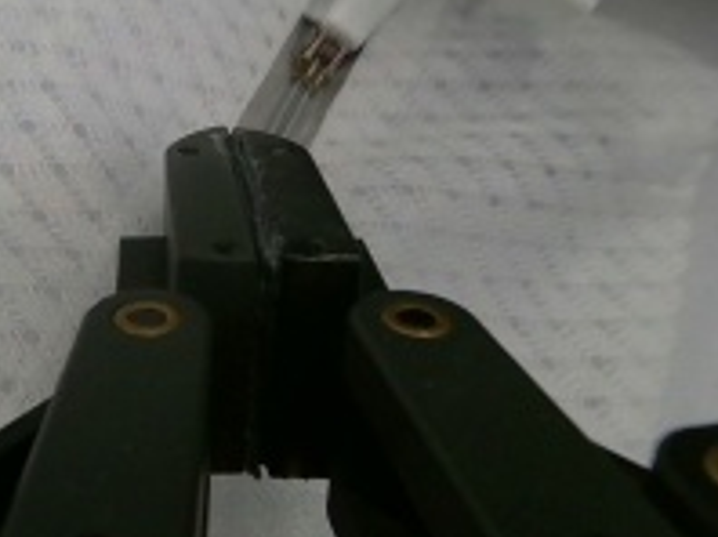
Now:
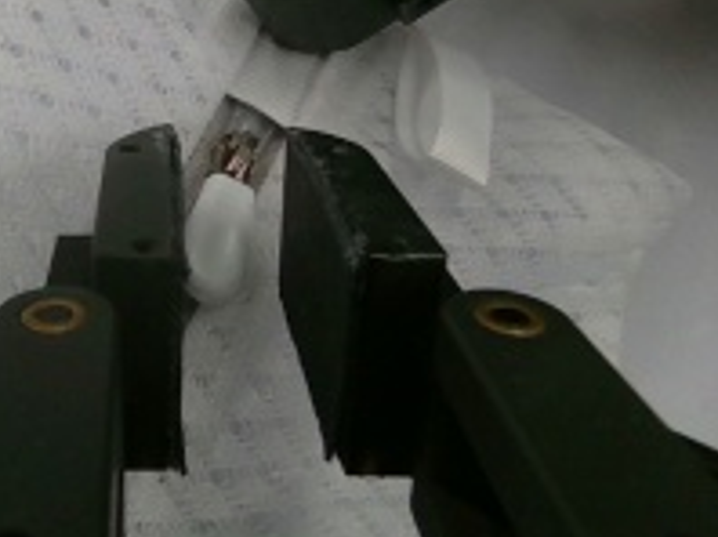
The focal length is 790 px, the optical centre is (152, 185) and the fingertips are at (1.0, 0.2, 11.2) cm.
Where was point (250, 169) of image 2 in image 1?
[323, 77]
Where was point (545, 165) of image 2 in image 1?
[607, 71]
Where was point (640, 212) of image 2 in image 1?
[702, 115]
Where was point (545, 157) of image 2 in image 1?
[606, 65]
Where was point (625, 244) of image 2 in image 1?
[692, 147]
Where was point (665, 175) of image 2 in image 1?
out of view
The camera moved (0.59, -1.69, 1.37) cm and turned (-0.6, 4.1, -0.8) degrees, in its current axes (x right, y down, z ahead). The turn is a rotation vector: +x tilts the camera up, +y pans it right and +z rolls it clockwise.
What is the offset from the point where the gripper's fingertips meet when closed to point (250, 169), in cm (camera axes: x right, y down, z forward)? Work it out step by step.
Same point in image 1: (323, 77)
Lens distortion: small
Without the rotation = (323, 77) rotated by (0.6, -4.1, 0.8) degrees = (266, 72)
Shift in y = 72 − 169 = -97 px
Pixels from centre = 72 − 185 = -113 px
Depth = (focal length × move down − pixels from centre × move ahead) / shift = (790 × (-1.69) − (-113) × 1.37) / (-97) = (-1335.1 − (-154.81)) / (-97) = -1180.29 / (-97) = 12.2 cm
Right of the camera = (x − centre x) × depth / focal length = (250 − 152) × 12.2 / 790 = 1.5 cm
Down from the camera = (y − centre y) × depth / focal length = (169 − 185) × 12.2 / 790 = -0.2 cm
Offset = (right, down, depth) − fingertips = (1.5, -0.2, 12.2) − (1.0, 0.2, 11.2) = (0.5, -0.4, 1.0) cm
Is that point where the fingertips would close? maybe
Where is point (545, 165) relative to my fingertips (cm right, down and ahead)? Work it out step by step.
Same point in image 1: (607, 71)
Lens distortion: small
Without the rotation = (607, 71) rotated by (0.6, -4.1, 0.8) degrees = (537, 73)
Shift in y = 73 − 165 = -92 px
Pixels from centre = 73 − 185 = -112 px
Depth = (focal length × move down − pixels from centre × move ahead) / shift = (790 × (-1.69) − (-112) × 1.37) / (-92) = (-1335.1 − (-153.44)) / (-92) = -1181.66 / (-92) = 12.8 cm
Right of the camera = (x − centre x) × depth / focal length = (545 − 152) × 12.8 / 790 = 6.4 cm
Down from the camera = (y − centre y) × depth / focal length = (165 − 185) × 12.8 / 790 = -0.3 cm
Offset = (right, down, depth) − fingertips = (6.4, -0.3, 12.8) − (1.0, 0.2, 11.2) = (5.4, -0.5, 1.6) cm
Is that point where the fingertips would close? no
